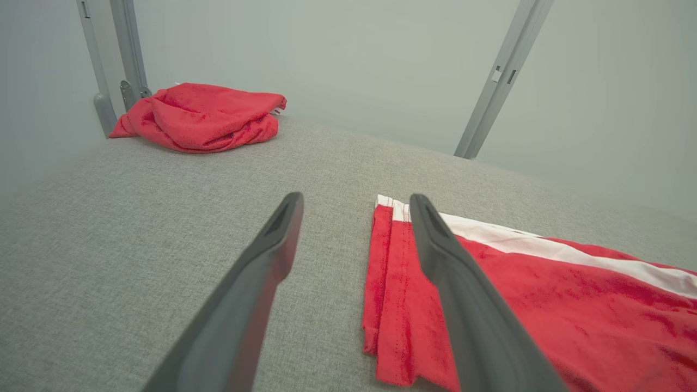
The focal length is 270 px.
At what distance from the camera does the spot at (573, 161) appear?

It's 75.8 cm away.

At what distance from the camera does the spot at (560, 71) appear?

It's 64.3 cm away.

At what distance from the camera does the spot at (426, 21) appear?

It's 62.4 cm away.

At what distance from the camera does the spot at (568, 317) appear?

It's 20.0 cm away.

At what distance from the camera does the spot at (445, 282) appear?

It's 7.3 cm away.

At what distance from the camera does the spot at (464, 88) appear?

It's 69.3 cm away.

